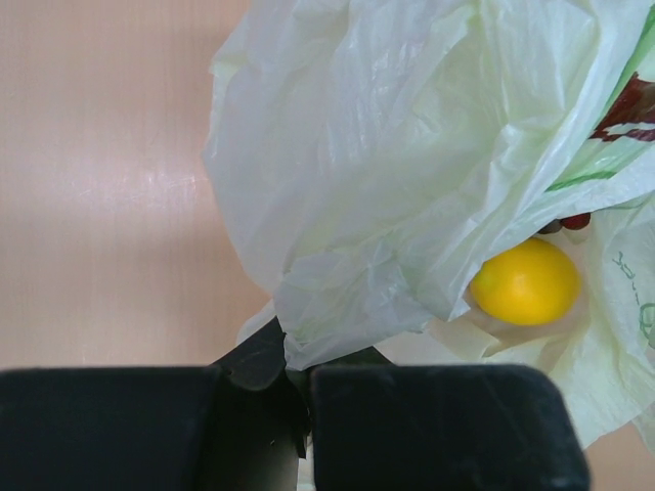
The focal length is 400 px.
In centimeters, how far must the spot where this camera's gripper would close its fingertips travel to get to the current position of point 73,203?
18.9

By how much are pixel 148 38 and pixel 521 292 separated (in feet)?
0.972

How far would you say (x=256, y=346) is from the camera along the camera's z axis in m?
0.089

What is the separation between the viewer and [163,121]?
0.259m

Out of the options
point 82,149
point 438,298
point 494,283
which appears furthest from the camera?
point 494,283

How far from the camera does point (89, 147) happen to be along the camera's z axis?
24.8 centimetres

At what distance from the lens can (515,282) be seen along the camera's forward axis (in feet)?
0.895

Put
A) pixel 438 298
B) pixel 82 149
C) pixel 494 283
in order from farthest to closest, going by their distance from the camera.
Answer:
pixel 494 283 > pixel 82 149 > pixel 438 298

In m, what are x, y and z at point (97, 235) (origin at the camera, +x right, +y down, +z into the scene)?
(-0.148, -0.010, 0.253)

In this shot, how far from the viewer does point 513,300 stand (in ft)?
0.900

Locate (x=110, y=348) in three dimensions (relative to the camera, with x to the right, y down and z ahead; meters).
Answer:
(-0.144, 0.064, 0.260)

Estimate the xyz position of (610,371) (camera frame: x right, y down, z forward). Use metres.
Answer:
(0.181, 0.078, 0.256)

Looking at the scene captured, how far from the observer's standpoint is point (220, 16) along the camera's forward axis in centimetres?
26.4

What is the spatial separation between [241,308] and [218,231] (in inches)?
2.20

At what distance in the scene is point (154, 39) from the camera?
0.254 meters

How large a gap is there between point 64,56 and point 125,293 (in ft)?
0.491

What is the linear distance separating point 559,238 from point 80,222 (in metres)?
0.316

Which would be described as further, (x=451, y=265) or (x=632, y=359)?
(x=632, y=359)

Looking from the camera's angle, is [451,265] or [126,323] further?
[126,323]

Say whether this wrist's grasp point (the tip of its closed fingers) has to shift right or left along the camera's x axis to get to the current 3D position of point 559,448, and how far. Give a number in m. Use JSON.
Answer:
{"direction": "right", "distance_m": 0.023}

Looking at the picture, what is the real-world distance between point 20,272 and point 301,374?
0.248 m

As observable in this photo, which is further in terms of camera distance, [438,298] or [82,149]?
[82,149]

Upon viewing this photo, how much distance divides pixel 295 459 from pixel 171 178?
228mm

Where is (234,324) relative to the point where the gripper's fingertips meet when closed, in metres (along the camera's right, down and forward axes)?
(-0.061, 0.035, 0.132)

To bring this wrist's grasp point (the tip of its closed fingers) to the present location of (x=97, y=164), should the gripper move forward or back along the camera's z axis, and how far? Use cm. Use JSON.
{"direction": "forward", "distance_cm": 10.1}

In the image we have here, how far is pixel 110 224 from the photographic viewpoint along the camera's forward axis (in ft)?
0.835

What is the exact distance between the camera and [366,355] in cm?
8.3
